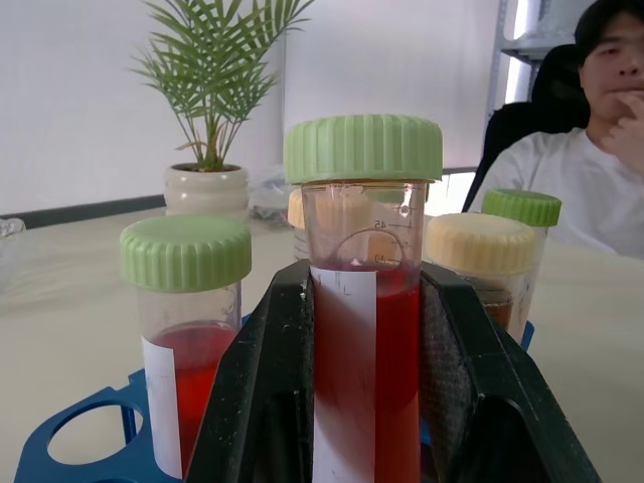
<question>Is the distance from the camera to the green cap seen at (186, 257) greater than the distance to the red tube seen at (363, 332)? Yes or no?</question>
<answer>Yes.</answer>
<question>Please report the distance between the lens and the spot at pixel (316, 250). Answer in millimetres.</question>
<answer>83 millimetres.</answer>
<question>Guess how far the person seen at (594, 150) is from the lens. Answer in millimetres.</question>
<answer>802 millimetres.</answer>
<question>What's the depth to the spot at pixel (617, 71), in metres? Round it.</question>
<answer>0.77 metres.</answer>
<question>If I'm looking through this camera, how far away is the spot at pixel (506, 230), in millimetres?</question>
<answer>137 millimetres.</answer>
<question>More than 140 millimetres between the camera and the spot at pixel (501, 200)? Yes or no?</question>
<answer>Yes.</answer>
